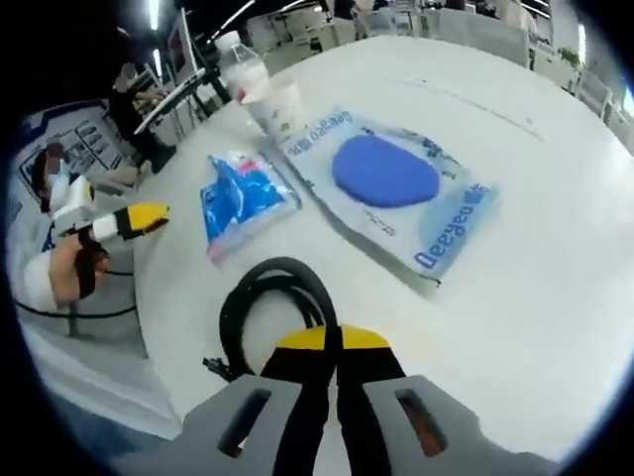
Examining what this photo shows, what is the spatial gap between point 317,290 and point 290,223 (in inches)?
2.88

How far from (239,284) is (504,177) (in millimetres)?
273

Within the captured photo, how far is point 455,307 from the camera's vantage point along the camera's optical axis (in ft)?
0.387

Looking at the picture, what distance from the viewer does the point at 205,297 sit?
0.174 m

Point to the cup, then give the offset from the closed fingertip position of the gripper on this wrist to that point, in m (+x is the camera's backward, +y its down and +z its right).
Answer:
[277, 107], offset (-0.067, -0.191, -0.066)

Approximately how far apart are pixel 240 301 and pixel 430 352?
0.146 m

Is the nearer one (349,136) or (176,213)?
(349,136)

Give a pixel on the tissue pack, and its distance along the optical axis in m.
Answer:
[241,193], 0.189 m

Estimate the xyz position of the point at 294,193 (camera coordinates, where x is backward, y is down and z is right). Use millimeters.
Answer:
(-199, -37, -32)

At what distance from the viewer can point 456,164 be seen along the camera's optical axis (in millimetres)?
162

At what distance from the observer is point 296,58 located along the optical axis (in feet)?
10.225

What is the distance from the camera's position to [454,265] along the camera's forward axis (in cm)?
13.3

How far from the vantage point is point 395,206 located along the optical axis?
0.517 ft

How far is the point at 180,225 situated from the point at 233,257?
136mm

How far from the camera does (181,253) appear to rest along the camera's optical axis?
21.5 centimetres

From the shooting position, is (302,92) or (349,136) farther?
(302,92)

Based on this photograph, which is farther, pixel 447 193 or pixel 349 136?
pixel 349 136

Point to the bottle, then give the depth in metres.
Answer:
(241,61), 0.182 metres

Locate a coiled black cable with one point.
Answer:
[260, 297]

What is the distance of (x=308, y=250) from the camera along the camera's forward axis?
171 mm

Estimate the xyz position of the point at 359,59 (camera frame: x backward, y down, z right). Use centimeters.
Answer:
(-41.8, -46.9, 8.4)
